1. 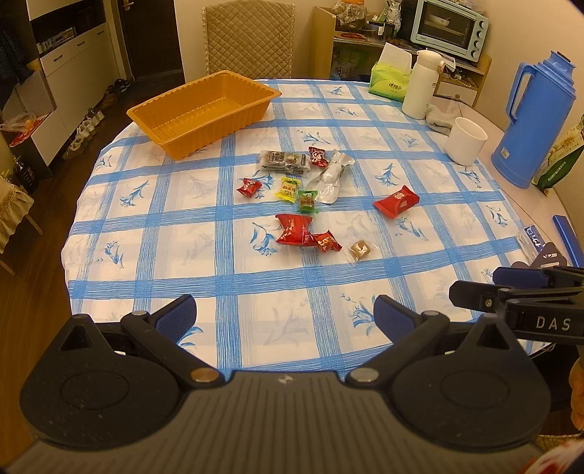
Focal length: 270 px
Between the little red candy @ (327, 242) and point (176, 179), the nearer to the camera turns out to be the little red candy @ (327, 242).
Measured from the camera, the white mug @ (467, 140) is 44.6cm away.
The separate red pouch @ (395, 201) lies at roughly 39.0cm from the camera.
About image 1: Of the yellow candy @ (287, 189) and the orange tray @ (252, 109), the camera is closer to the yellow candy.
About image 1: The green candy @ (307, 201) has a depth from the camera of 39.7cm.
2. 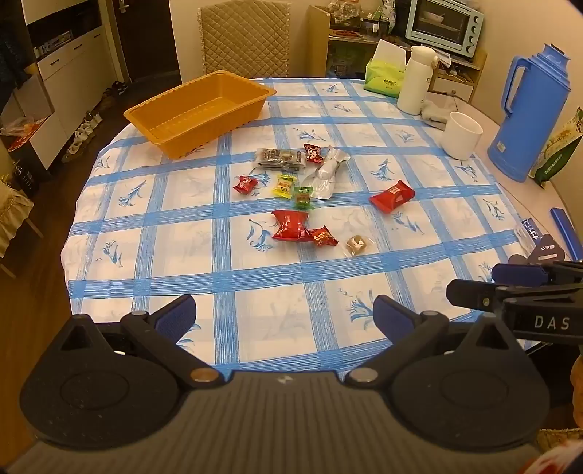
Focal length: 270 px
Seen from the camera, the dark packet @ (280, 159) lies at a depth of 44.0cm.
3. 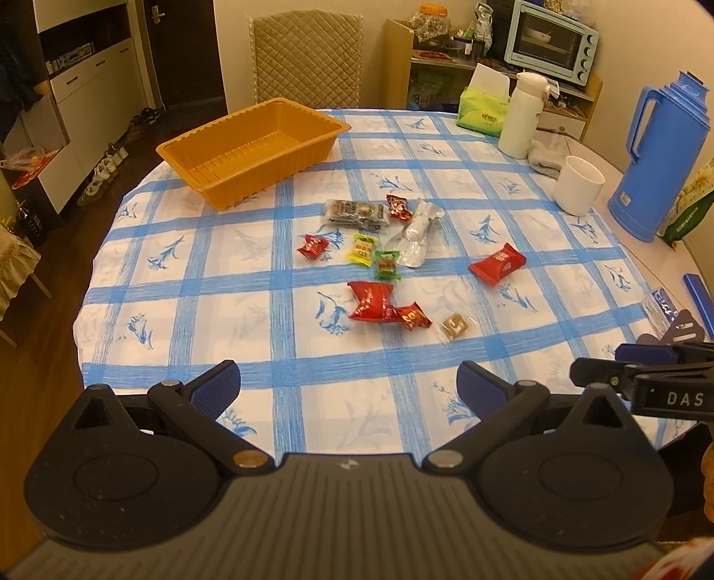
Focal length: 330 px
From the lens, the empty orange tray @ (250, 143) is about 58.7cm away.
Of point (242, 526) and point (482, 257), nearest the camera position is point (242, 526).
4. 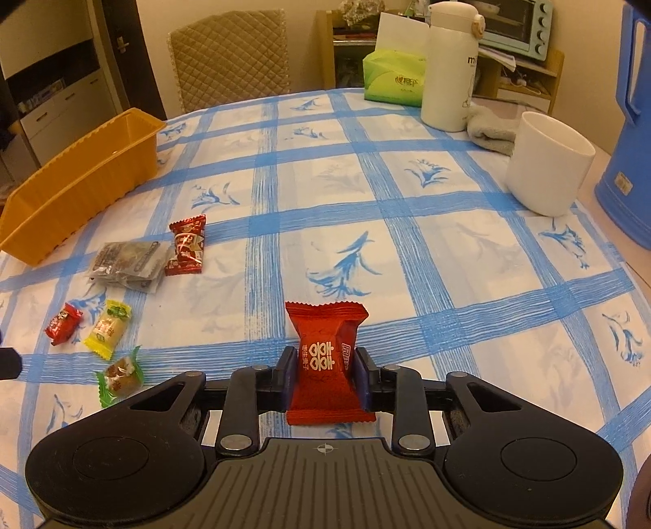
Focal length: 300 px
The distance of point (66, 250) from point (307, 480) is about 37.9cm.
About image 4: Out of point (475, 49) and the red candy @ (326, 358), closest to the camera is the red candy @ (326, 358).
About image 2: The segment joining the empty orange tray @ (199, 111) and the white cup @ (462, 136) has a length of 59.2cm.
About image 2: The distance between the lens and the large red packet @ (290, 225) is 34.4cm.
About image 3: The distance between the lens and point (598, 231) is 46.8cm.
